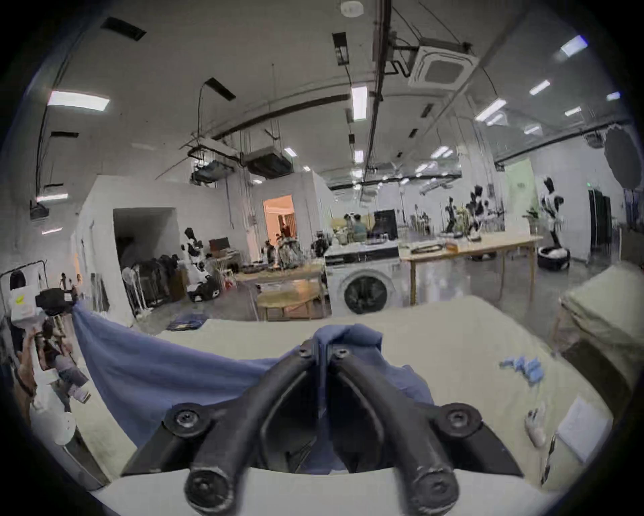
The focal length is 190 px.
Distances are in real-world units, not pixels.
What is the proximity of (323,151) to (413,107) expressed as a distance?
4733mm

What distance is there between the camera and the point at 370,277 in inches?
57.64

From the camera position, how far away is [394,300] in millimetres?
1447

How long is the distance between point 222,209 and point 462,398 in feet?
23.03

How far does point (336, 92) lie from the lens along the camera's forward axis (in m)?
4.05

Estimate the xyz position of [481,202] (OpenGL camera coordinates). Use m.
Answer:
(3.221, 1.133, -2.871)

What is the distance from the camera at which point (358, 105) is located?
295.2 centimetres

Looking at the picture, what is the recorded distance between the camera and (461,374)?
420mm

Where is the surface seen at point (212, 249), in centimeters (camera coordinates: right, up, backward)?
(-315.4, 23.9, -490.1)

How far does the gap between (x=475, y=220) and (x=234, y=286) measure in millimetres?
5769

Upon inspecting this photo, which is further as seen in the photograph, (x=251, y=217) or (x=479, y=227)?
(x=251, y=217)

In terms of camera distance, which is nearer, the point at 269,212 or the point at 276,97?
the point at 276,97

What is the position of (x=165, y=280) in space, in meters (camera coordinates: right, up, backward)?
(-4.045, -0.574, -3.831)

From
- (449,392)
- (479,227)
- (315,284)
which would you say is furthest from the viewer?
(479,227)

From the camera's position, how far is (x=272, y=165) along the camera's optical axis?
5.19m

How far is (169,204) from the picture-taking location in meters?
3.82

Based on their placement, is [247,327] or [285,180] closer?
[247,327]

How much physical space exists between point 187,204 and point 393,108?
25.292 ft

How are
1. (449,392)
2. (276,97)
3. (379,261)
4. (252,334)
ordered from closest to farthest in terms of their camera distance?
1. (449,392)
2. (252,334)
3. (379,261)
4. (276,97)

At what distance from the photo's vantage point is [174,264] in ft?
11.98

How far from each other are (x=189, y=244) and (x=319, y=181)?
514.4 centimetres

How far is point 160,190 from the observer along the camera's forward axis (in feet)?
11.52

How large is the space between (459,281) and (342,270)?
2.36 meters
